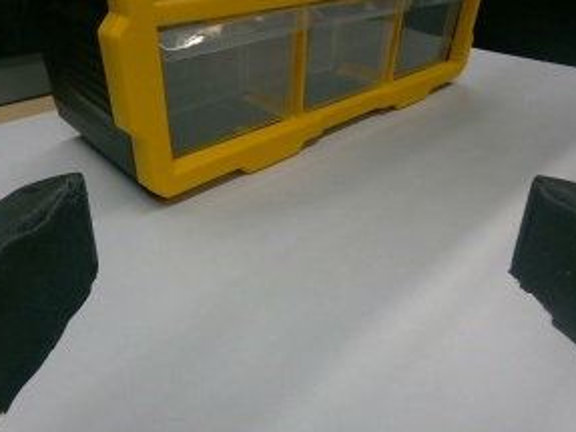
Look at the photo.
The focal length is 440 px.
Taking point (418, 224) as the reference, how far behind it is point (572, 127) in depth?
About 13.2 cm.
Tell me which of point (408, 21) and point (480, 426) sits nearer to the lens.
Point (480, 426).
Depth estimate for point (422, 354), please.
About 19.5 cm.
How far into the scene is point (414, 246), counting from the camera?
About 25.6 cm.
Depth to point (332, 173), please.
About 32.1 cm.
